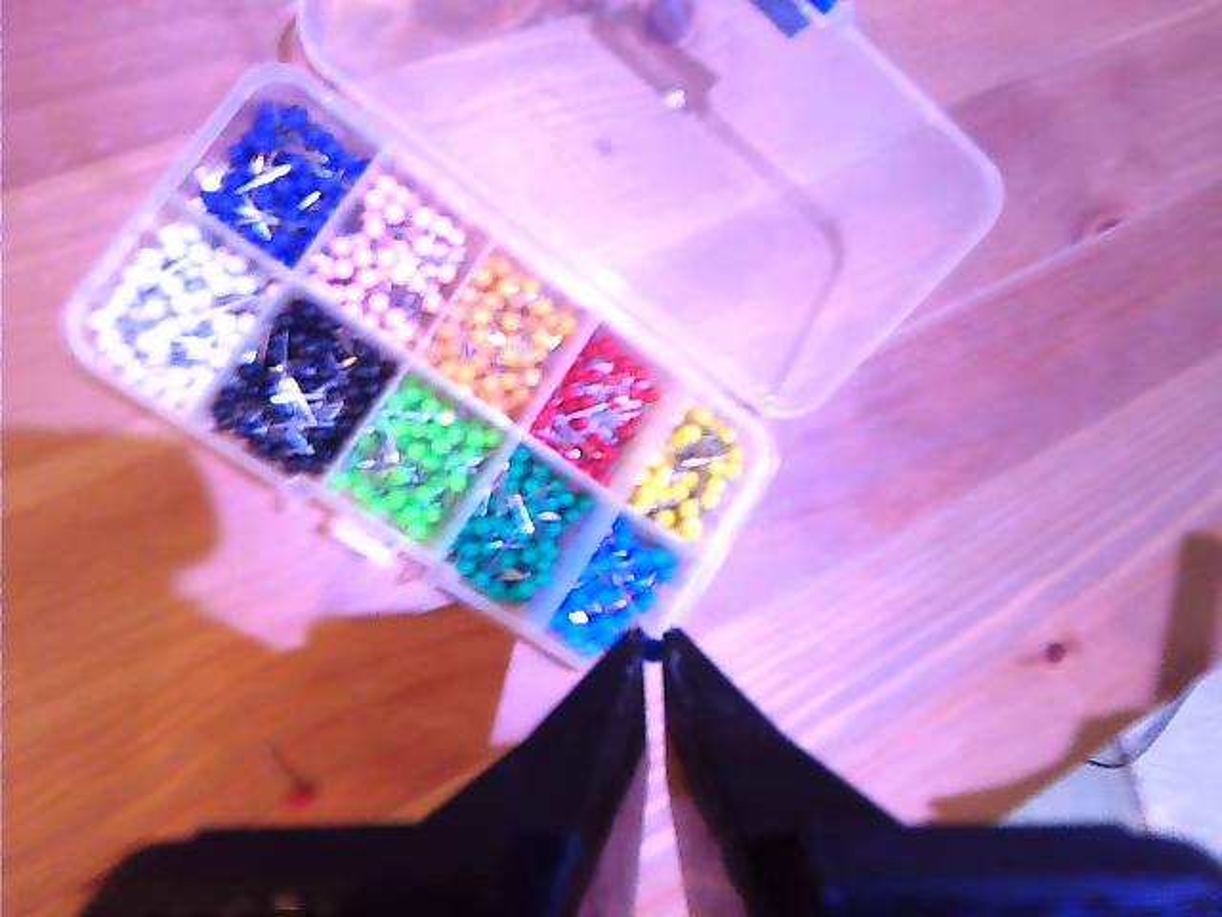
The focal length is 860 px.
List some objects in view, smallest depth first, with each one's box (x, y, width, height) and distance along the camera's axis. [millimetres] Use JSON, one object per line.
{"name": "colorful ball head pin", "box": [195, 101, 174, 166], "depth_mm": 164}
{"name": "colorful ball head pin", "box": [328, 376, 176, 167], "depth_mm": 171}
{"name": "red pin", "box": [267, 745, 52, 65], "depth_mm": 175}
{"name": "colorful ball head pin", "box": [449, 447, 145, 157], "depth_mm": 179}
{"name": "clear plastic compartment box", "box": [65, 0, 937, 665], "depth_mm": 179}
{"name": "colorful ball head pin", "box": [550, 516, 130, 141], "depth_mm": 185}
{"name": "colorful ball head pin", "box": [630, 407, 115, 134], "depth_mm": 189}

